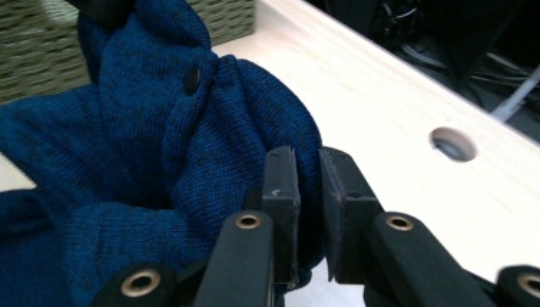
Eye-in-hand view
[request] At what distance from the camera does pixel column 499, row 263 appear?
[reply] Maybe 24.9 centimetres.
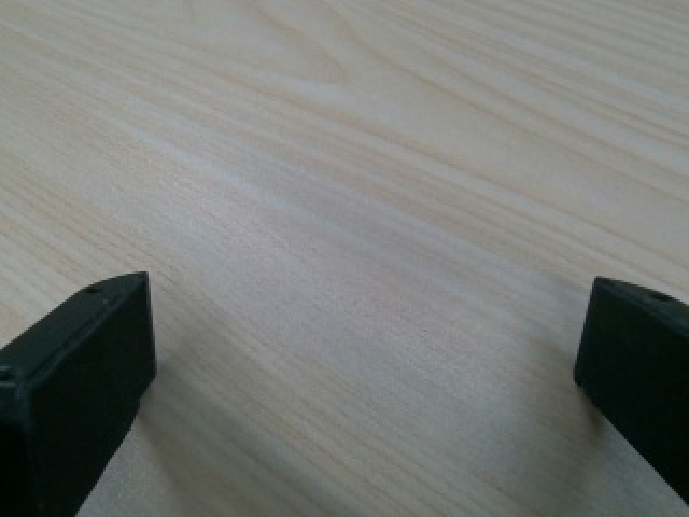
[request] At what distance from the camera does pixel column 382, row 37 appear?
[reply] Maybe 14.9 centimetres.
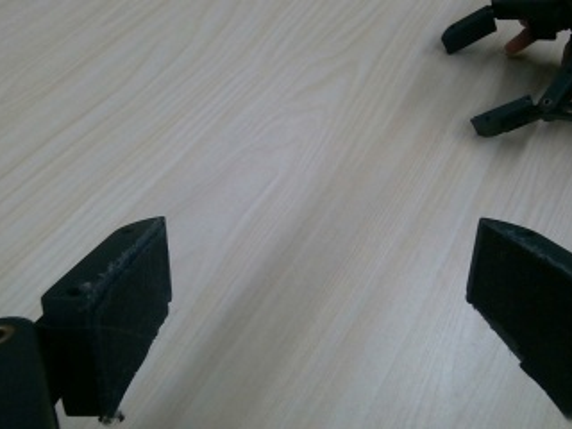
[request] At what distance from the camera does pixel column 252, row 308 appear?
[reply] Maybe 22.7 centimetres.
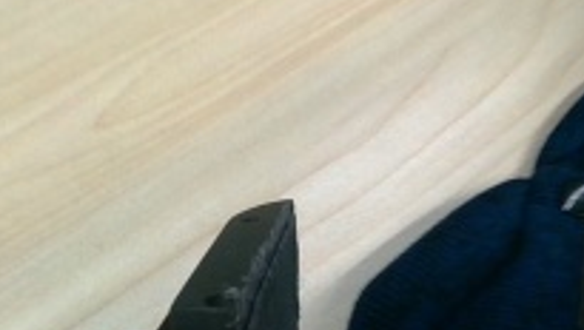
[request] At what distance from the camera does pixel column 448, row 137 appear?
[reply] Maybe 19.1 centimetres.
